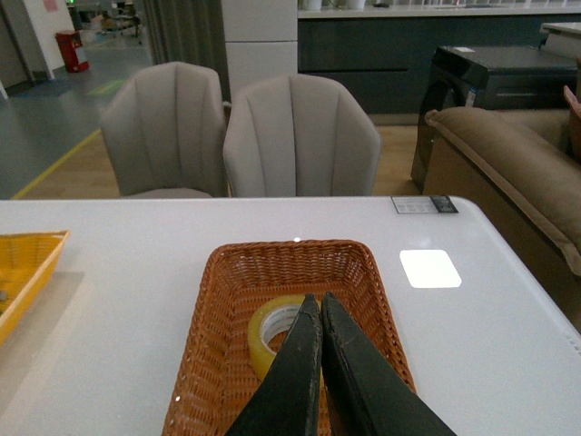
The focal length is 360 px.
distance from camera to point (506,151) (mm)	1149
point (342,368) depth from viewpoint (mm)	73
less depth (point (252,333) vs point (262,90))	point (252,333)
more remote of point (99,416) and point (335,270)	point (335,270)
